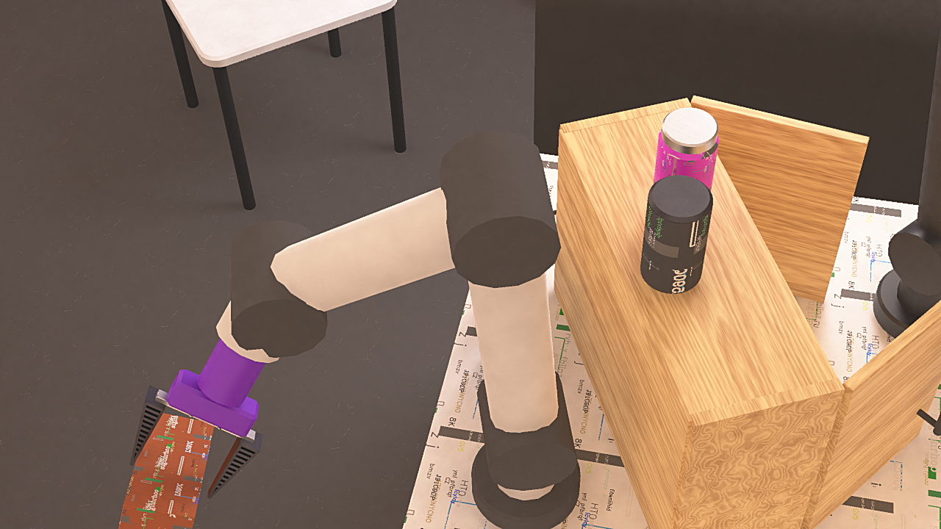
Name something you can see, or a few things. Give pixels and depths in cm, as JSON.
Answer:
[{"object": "can", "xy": [675, 234], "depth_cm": 139.5}]

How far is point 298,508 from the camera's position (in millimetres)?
2638

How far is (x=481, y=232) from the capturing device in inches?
48.08

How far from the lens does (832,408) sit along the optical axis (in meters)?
1.41

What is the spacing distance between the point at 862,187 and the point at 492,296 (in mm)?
1191

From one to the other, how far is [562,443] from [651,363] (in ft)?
0.46

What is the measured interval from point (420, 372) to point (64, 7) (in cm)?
152.5

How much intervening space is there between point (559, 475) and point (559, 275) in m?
0.34

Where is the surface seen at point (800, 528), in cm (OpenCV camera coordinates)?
(38.7, 31.0, 161.6)

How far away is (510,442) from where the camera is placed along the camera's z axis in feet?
4.95

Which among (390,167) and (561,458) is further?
(390,167)

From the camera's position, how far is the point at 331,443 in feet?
8.96

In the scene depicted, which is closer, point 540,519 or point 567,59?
point 540,519

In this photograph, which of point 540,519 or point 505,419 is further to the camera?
point 540,519

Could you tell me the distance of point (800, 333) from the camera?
4.711ft

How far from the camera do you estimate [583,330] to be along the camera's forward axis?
5.731 ft

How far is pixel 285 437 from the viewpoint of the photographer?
8.996ft

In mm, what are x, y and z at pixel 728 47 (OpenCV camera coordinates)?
(403, -339, 2153)
